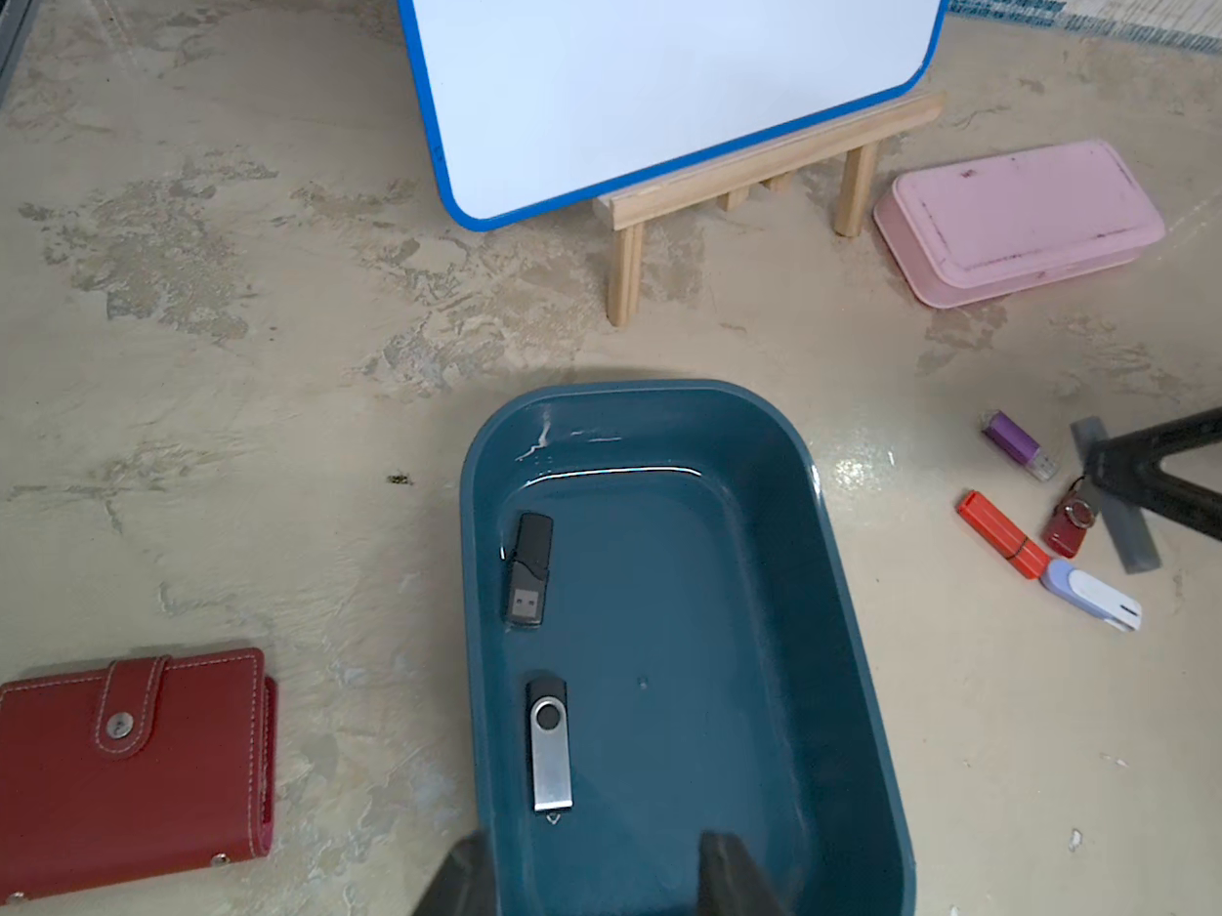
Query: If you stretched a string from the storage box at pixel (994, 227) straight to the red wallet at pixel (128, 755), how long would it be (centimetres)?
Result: Around 54.3 centimetres.
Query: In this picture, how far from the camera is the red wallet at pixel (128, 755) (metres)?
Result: Estimated at 0.262 metres.
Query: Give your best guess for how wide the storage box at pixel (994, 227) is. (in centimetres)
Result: That'd be about 9.3 centimetres.
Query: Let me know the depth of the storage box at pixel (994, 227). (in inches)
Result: It's roughly 16.9 inches from the lens.
